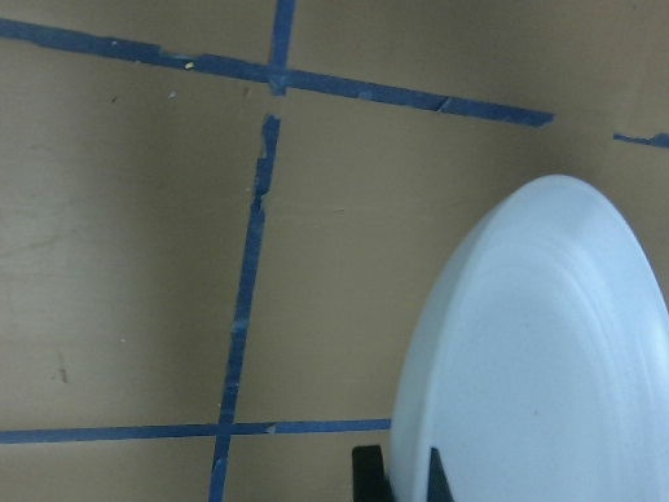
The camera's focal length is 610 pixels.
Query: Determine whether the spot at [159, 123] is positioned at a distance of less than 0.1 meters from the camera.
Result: No
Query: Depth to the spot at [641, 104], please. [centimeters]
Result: 41.7
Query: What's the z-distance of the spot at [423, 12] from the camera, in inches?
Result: 13.9
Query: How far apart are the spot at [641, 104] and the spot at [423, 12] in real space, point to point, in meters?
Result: 0.177
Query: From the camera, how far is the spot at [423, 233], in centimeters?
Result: 41.6
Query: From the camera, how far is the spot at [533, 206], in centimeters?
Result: 21.8
